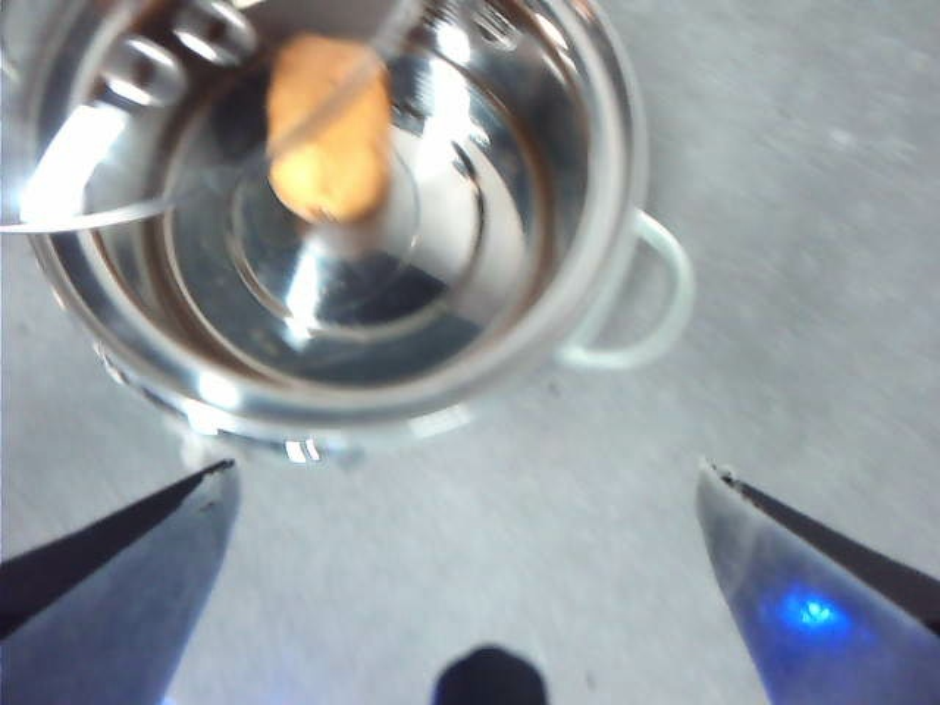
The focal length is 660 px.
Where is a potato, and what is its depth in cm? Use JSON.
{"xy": [331, 125], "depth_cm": 27.5}
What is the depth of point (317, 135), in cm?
27.4
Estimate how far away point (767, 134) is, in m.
0.433
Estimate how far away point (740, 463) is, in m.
0.401
